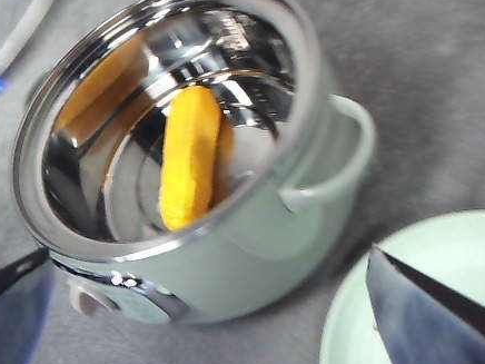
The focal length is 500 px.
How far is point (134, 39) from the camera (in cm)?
41.8
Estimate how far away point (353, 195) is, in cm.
35.1
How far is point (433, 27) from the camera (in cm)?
45.0
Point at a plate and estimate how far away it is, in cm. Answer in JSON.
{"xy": [471, 276], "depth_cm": 32.6}
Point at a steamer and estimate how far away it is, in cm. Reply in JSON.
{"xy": [179, 165], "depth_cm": 37.1}
